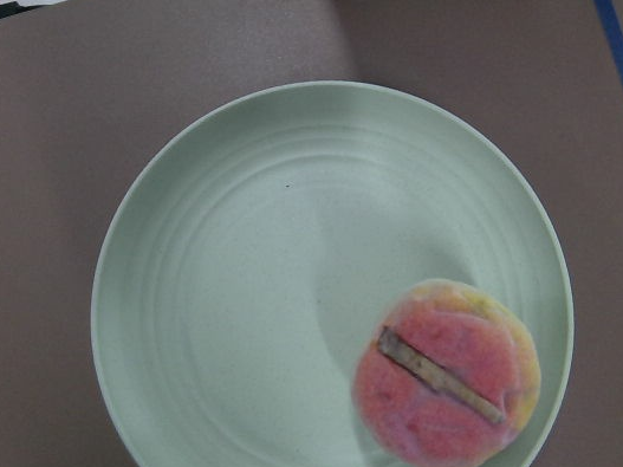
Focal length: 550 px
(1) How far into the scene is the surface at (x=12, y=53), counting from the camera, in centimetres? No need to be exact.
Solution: It's roughly 31 cm from the lens.
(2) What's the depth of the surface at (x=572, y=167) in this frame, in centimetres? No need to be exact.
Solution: 30 cm, roughly.
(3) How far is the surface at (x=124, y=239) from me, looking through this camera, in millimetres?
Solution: Close to 268 mm.
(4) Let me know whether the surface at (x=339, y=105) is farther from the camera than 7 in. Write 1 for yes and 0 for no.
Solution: 1
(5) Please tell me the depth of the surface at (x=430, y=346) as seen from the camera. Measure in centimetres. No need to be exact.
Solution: Maybe 22 cm.
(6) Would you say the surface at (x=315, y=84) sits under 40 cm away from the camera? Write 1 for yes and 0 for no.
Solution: 1
